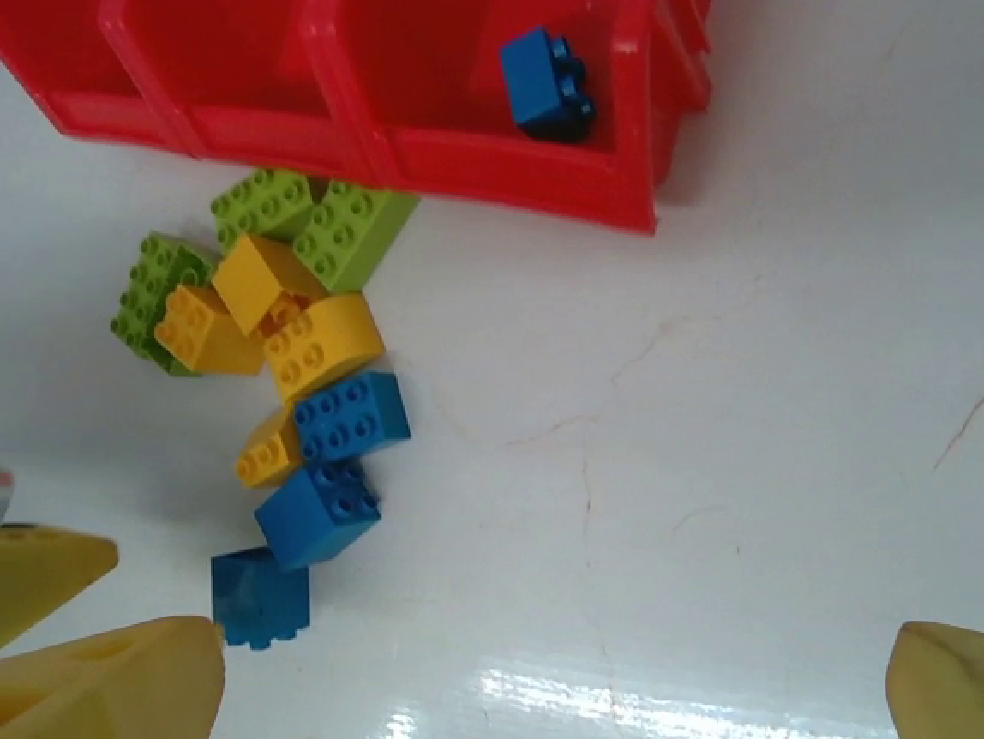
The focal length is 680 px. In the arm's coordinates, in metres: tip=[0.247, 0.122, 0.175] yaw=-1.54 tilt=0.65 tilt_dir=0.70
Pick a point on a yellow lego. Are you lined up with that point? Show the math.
Yellow lego: at (333, 338)
Going straight down, the gripper lands at: (748, 518)
Error right in the picture ≈ -0.181 m
Error up in the picture ≈ 0.074 m
Picture right, in the arm's axes = (cos(yaw), sin(yaw)) = (cos(-1.54), sin(-1.54)) = (0.031, -1.000)
Picture up, in the arm's axes = (-sin(yaw), cos(yaw)) = (1.000, 0.031)
Move = error right × picture right + error up × picture up = -0.181 × (0.031, -1.000) + 0.074 × (1.000, 0.031) = (0.068, 0.183) m
Target = tip + move = (0.247, 0.122) + (0.068, 0.183) = (0.315, 0.305) m
Distance to move = √(0.068² + 0.183²) = 0.195 m
Lined up (within 0.02 m)? 0.195 ≥ 0.02, so no
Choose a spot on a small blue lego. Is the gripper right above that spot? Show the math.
Small blue lego: at (352, 419)
Going straight down, the gripper lands at: (748, 518)
Error right in the picture ≈ -0.167 m
Error up in the picture ≈ 0.036 m
Picture right, in the arm's axes = (cos(yaw), sin(yaw)) = (cos(-1.54), sin(-1.54)) = (0.031, -1.000)
Picture up, in the arm's axes = (-sin(yaw), cos(yaw)) = (1.000, 0.031)
Move = error right × picture right + error up × picture up = -0.167 × (0.031, -1.000) + 0.036 × (1.000, 0.031) = (0.031, 0.168) m
Target = tip + move = (0.247, 0.122) + (0.031, 0.168) = (0.278, 0.290) m
Distance to move = √(0.031² + 0.168²) = 0.171 m
Lined up (within 0.02 m)? 0.171 ≥ 0.02, so no
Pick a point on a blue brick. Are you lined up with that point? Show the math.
Blue brick: at (261, 600)
Going straight down, the gripper lands at: (748, 518)
Error right in the picture ≈ -0.216 m
Error up in the picture ≈ -0.047 m
Picture right, in the arm's axes = (cos(yaw), sin(yaw)) = (cos(-1.54), sin(-1.54)) = (0.031, -1.000)
Picture up, in the arm's axes = (-sin(yaw), cos(yaw)) = (1.000, 0.031)
Move = error right × picture right + error up × picture up = -0.216 × (0.031, -1.000) + (-0.047) × (1.000, 0.031) = (-0.054, 0.215) m
Target = tip + move = (0.247, 0.122) + (-0.054, 0.215) = (0.193, 0.337) m
Distance to move = √((-0.054)² + 0.215²) = 0.222 m
Lined up (within 0.02 m)? 0.222 ≥ 0.02, so no
